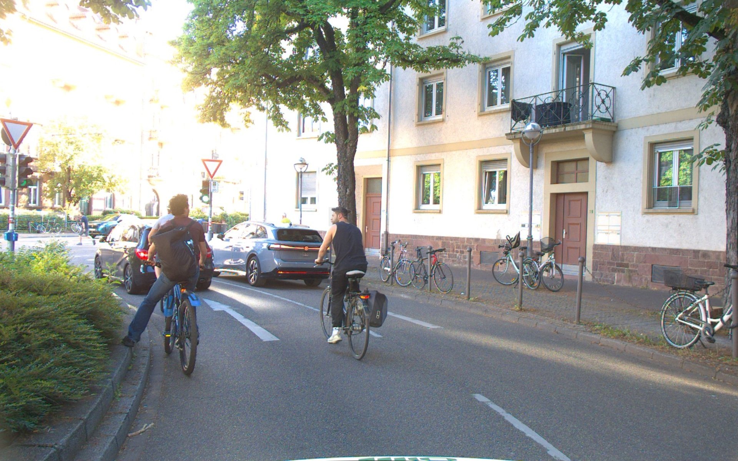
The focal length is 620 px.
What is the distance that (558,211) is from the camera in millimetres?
18008

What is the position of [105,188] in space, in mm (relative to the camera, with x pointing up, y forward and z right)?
(2785, 47734, -20770)

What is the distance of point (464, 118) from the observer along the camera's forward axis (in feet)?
68.6

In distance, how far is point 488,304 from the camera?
1216 centimetres

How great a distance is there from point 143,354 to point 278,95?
1587 cm

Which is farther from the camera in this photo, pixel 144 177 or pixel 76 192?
pixel 144 177

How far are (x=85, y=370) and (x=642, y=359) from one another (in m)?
6.31

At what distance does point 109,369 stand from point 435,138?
17.9 m

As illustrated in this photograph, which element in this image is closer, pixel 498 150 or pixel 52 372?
pixel 52 372

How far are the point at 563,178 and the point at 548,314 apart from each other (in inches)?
321

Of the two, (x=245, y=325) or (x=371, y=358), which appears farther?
(x=245, y=325)

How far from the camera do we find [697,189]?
45.6 feet

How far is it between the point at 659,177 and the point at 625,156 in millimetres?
1022

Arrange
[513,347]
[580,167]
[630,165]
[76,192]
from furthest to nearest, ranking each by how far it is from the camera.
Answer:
[76,192], [580,167], [630,165], [513,347]

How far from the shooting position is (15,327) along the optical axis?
461cm

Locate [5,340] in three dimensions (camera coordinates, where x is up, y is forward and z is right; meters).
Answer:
(-0.77, 4.38, -2.61)

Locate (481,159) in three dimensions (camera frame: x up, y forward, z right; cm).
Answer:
(210, 2029, 349)

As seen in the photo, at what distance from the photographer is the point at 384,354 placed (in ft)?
24.4

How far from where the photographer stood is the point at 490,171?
809 inches

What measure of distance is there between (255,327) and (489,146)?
501 inches

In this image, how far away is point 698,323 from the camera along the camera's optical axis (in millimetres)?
7927

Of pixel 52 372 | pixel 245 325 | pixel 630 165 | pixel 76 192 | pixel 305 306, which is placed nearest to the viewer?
pixel 52 372

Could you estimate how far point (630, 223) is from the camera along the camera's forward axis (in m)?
15.6
